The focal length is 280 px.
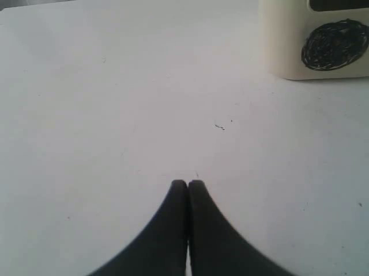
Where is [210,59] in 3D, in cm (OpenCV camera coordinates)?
(2.7, -6.5, 28.0)

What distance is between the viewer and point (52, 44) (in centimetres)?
35.1

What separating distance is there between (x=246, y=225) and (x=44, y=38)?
336 millimetres

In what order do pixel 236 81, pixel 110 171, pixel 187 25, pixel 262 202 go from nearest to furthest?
pixel 262 202 → pixel 110 171 → pixel 236 81 → pixel 187 25

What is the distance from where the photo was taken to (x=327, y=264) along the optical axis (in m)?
0.15

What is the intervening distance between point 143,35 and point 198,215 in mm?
283

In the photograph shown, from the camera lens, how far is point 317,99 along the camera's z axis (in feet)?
0.73

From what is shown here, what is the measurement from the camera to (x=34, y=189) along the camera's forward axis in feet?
0.69

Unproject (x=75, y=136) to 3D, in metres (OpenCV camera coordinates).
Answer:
(-0.090, 0.010, 0.240)

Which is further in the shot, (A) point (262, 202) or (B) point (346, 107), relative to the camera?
(B) point (346, 107)

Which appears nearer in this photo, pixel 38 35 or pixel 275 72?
pixel 275 72

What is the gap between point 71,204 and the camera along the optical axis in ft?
0.65

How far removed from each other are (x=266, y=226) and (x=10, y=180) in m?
0.19

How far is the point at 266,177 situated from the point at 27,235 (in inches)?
6.32

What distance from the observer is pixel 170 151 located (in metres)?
0.21

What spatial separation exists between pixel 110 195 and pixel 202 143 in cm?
7.5

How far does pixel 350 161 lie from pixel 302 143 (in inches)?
1.20

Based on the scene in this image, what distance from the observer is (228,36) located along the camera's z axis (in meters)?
0.30

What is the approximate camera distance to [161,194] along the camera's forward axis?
190 mm

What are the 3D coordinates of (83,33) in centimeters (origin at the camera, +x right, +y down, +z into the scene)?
(-12.4, -11.6, 35.8)

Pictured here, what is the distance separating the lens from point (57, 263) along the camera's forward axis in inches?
6.75

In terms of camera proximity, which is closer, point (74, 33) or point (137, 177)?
point (137, 177)

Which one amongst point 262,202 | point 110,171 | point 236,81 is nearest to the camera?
point 262,202
